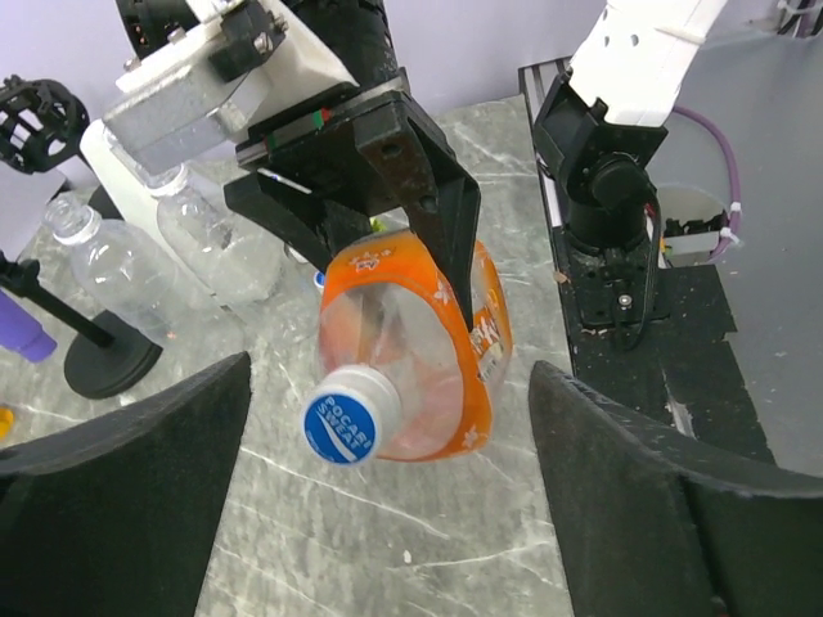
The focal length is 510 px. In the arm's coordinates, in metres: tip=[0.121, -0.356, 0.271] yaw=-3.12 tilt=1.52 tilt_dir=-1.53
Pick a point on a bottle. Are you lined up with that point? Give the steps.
Bottle: at (409, 384)
Going straight down, the gripper lands at: (498, 548)
Offset right in the picture ≈ -0.007 m
Offset up in the picture ≈ 0.020 m
Picture right, in the arm's axes = (cos(yaw), sin(yaw)) = (cos(-3.12), sin(-3.12)) = (-1.000, -0.022)
Picture up, in the arm's axes = (-sin(yaw), cos(yaw)) = (0.022, -1.000)
Move = offset right * picture right + offset up * picture up = -0.007 * (-1.000, -0.022) + 0.020 * (0.022, -1.000) = (0.007, -0.020) m
Goal = tip + move = (0.121, -0.356) + (0.007, -0.020) = (0.128, -0.376) m
Distance to move = sqrt(0.007^2 + (-0.020)^2) = 0.021 m
Lined up (within 0.02 m)? 0.021 >= 0.02, so no
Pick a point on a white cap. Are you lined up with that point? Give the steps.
White cap: at (352, 414)
Going straight down, the gripper lands at: (498, 548)
Offset right in the picture ≈ -0.015 m
Offset up in the picture ≈ -0.007 m (measured in the arm's xy plane; from this camera angle, the point appears above the landing spot)
Picture right, in the arm's axes = (cos(yaw), sin(yaw)) = (cos(-3.12), sin(-3.12)) = (-1.000, -0.022)
Picture up, in the arm's axes = (-sin(yaw), cos(yaw)) = (0.022, -1.000)
Move = offset right * picture right + offset up * picture up = -0.015 * (-1.000, -0.022) + (-0.007) * (0.022, -1.000) = (0.015, 0.007) m
Goal = tip + move = (0.121, -0.356) + (0.015, 0.007) = (0.136, -0.349) m
Distance to move = sqrt(0.015^2 + 0.007^2) = 0.017 m
Lined up (within 0.02 m)? 0.017 < 0.02, so yes
